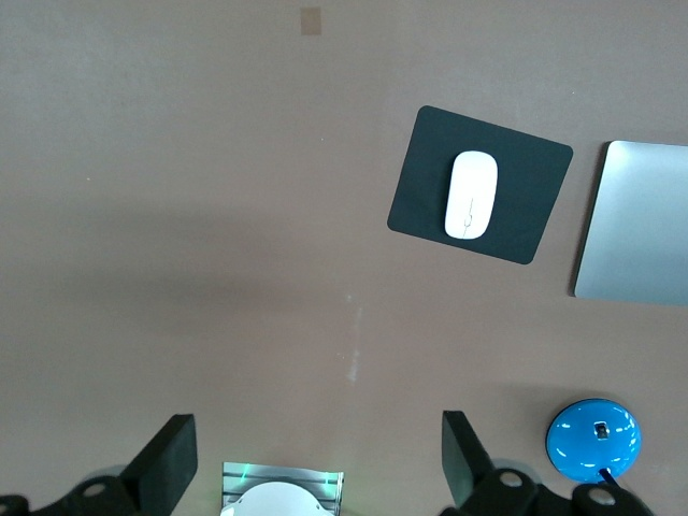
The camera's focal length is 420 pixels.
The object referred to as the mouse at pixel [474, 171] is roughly 11.1 cm long.
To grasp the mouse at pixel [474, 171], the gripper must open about 5.7 cm.
